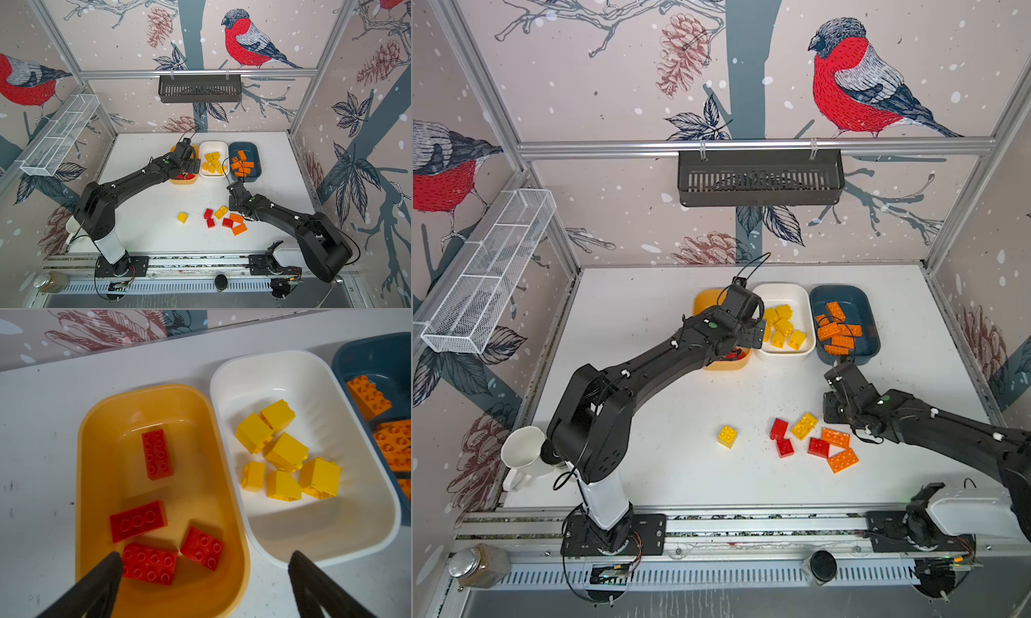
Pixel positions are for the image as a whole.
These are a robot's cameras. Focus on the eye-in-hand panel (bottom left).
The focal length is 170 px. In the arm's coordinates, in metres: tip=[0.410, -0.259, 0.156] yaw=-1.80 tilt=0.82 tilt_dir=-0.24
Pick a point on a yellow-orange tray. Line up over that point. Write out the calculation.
Yellow-orange tray: pixel (145, 390)
Going straight down, the gripper lands at: (202, 542)
Offset right in the image ≈ -0.074 m
Offset up in the image ≈ 0.174 m
Image right, in the arm's axes = (cos(yaw), sin(yaw)) = (cos(-1.80), sin(-1.80)) = (-0.227, -0.974)
Image up, in the arm's axes = (-sin(yaw), cos(yaw)) = (0.974, -0.227)
Move = offset right × image right + offset up × image up = -0.074 × (-0.227, -0.974) + 0.174 × (0.974, -0.227) = (0.186, 0.033) m
Goal = tip + move = (0.410, -0.259) + (0.186, 0.033) = (0.596, -0.226) m
Distance to move = √(0.186² + 0.033²) = 0.189 m
Lined up before the move (within 0.02 m)? 0.189 ≥ 0.02, so no
